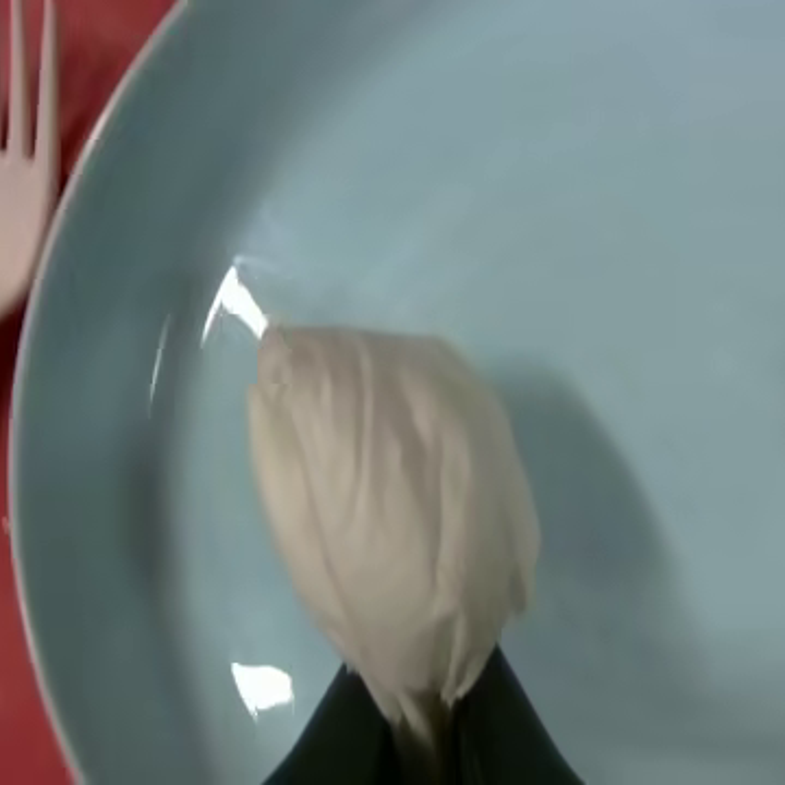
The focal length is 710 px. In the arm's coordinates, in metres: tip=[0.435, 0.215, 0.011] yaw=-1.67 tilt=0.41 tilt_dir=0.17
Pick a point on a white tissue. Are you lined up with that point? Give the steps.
White tissue: pixel (395, 554)
Going straight down, the gripper lands at: (436, 607)
Offset right in the picture ≈ -0.001 m
Offset up in the picture ≈ 0.019 m
Picture right, in the arm's axes = (cos(yaw), sin(yaw)) = (cos(-1.67), sin(-1.67)) = (-0.099, -0.995)
Picture up, in the arm's axes = (-sin(yaw), cos(yaw)) = (0.995, -0.099)
Move = offset right × picture right + offset up × picture up = -0.001 × (-0.099, -0.995) + 0.019 × (0.995, -0.099) = (0.019, -0.001) m
New position = tip + move = (0.435, 0.215) + (0.019, -0.001) = (0.454, 0.214) m
Length of the move = √(0.019² + (-0.001)²) = 0.019 m
Lined up (within 0.02 m)? 0.019 < 0.02, so yes
